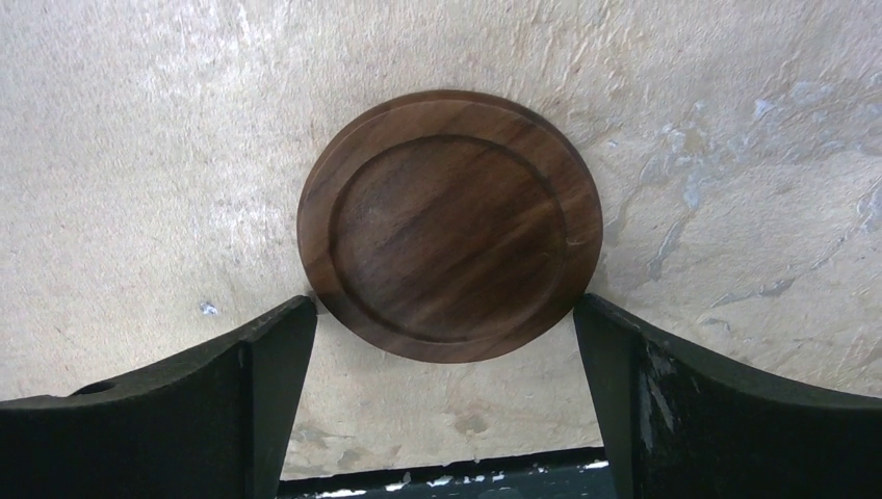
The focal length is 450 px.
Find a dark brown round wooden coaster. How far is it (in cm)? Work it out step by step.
Location: (451, 226)
Opposite edges: (297, 226), (601, 226)
Size in the image = 601 − 297 = 304 px
True size ≈ 8.8 cm
Depth = focal length × true size ÷ size in the image = 450 × 8.8 ÷ 304 = 13.0 cm
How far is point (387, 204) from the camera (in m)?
0.13
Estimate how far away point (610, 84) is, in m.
0.12
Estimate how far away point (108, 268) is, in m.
0.15
